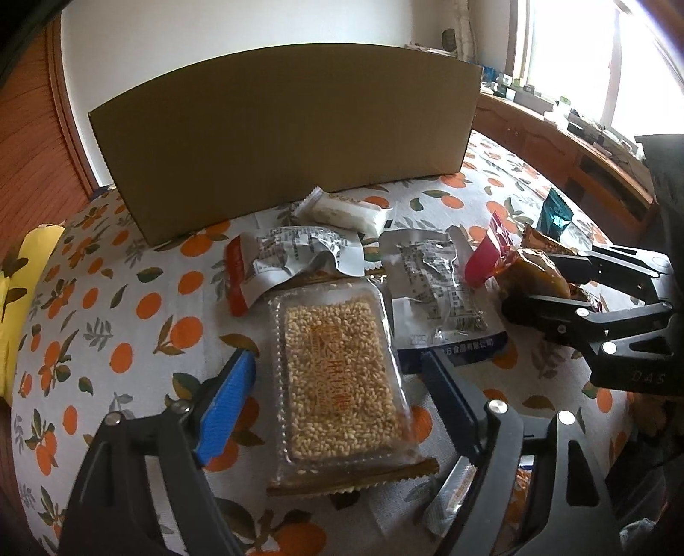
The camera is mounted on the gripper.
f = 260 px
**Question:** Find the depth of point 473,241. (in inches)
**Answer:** 7.0

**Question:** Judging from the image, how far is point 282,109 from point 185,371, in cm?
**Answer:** 16.3

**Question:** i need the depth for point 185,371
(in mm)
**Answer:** 113

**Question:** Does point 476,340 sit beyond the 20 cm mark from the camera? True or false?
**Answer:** false

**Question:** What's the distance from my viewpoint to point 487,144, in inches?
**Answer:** 12.7

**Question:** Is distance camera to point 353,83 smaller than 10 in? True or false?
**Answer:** true

